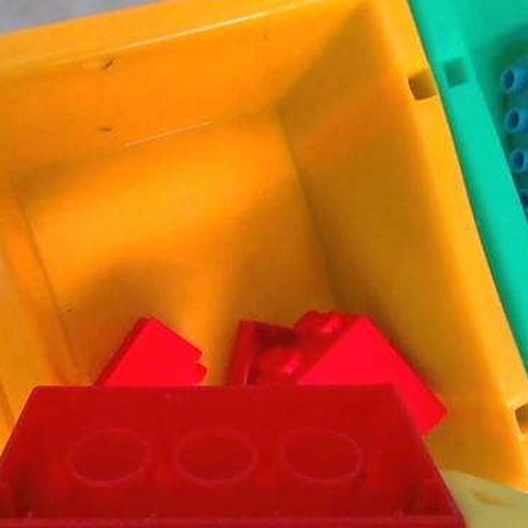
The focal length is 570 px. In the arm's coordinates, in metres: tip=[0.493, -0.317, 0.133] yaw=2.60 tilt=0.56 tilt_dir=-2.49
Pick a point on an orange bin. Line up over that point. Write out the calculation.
Orange bin: pixel (202, 162)
Where the gripper would land: (218, 500)
Error right in the image ≈ 0.018 m (measured parallel to the ground, though from here the point appears left of the landing spot)
Error up in the image ≈ 0.089 m
Image right, in the arm's axes = (cos(yaw), sin(yaw)) = (cos(2.60), sin(2.60)) = (-0.857, 0.516)
Image up, in the arm's axes = (-sin(yaw), cos(yaw)) = (-0.516, -0.857)
Move = error right × image right + error up × image up = 0.018 × (-0.857, 0.516) + 0.089 × (-0.516, -0.857) = (-0.061, -0.067) m
Target = tip + move = (0.493, -0.317) + (-0.061, -0.067) = (0.432, -0.384) m
Length of the move = √((-0.061)² + (-0.067)²) = 0.091 m
Lined up before moving (within 0.02 m)? 0.091 ≥ 0.02, so no
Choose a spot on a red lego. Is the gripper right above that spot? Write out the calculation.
Red lego: pixel (134, 504)
Where the gripper would land: (218, 500)
Error right in the image ≈ -0.015 m
Error up in the image ≈ 0.004 m
Image right, in the arm's axes = (cos(yaw), sin(yaw)) = (cos(2.60), sin(2.60)) = (-0.857, 0.516)
Image up, in the arm's axes = (-sin(yaw), cos(yaw)) = (-0.516, -0.857)
Move = error right × image right + error up × image up = -0.015 × (-0.857, 0.516) + 0.004 × (-0.516, -0.857) = (0.011, -0.011) m
Target = tip + move = (0.493, -0.317) + (0.011, -0.011) = (0.504, -0.328) m
Length of the move = √(0.011² + (-0.011)²) = 0.016 m
Lined up (within 0.02 m)? 0.016 < 0.02, so yes
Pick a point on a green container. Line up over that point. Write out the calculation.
Green container: pixel (491, 0)
Where the gripper would land: (218, 500)
Error right in the image ≈ 0.096 m
Error up in the image ≈ 0.129 m
Image right, in the arm's axes = (cos(yaw), sin(yaw)) = (cos(2.60), sin(2.60)) = (-0.857, 0.516)
Image up, in the arm's axes = (-sin(yaw), cos(yaw)) = (-0.516, -0.857)
Move = error right × image right + error up × image up = 0.096 × (-0.857, 0.516) + 0.129 × (-0.516, -0.857) = (-0.149, -0.061) m
Target = tip + move = (0.493, -0.317) + (-0.149, -0.061) = (0.344, -0.378) m
Length of the move = √((-0.149)² + (-0.061)²) = 0.161 m
Lined up before moving (within 0.02 m)? 0.161 ≥ 0.02, so no
